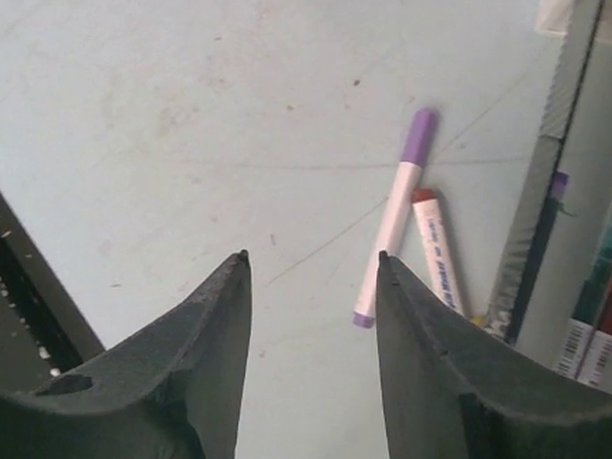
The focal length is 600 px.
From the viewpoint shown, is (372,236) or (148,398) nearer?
(148,398)

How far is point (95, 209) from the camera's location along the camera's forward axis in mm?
354

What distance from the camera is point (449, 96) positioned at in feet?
1.097

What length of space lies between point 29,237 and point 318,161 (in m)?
0.177

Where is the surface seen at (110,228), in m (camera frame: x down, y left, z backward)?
(-0.001, 0.113, -0.352)

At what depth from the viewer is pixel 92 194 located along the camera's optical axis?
0.355 meters

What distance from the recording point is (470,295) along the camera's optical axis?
12.87 inches

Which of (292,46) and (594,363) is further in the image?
(292,46)

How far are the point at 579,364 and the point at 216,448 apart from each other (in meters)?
0.207

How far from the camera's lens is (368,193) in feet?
1.103

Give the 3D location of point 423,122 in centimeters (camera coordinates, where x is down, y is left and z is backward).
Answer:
(-5.9, -6.4, -32.5)

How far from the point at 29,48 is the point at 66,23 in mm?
27

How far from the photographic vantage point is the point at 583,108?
326 millimetres

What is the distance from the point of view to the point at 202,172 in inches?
13.69

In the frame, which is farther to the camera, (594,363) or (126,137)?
(126,137)

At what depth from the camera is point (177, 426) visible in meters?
0.071

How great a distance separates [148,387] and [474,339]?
0.049 metres

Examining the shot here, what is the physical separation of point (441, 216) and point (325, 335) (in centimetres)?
9.0

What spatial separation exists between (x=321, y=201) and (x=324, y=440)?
0.130 metres

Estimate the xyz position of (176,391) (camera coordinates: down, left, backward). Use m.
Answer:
(0.019, 0.015, -0.073)

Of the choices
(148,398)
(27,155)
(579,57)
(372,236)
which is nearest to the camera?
(148,398)

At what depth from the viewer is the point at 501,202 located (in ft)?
1.075

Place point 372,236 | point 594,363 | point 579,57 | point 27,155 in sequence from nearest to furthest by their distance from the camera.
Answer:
point 579,57, point 594,363, point 372,236, point 27,155
